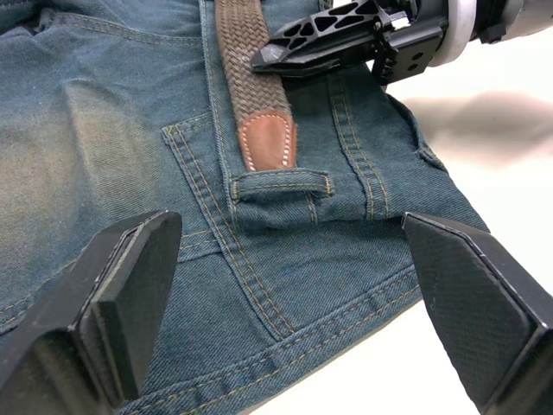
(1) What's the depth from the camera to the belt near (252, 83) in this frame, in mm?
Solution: It's about 208 millimeters away.
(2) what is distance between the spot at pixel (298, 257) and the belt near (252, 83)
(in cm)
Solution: They're about 11.0 centimeters apart.
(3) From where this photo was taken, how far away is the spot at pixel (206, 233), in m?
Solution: Depth: 0.180 meters.
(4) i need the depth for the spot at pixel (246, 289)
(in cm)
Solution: Maybe 16.2 centimeters.
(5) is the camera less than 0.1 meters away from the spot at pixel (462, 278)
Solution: Yes.
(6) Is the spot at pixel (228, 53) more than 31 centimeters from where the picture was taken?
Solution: No.
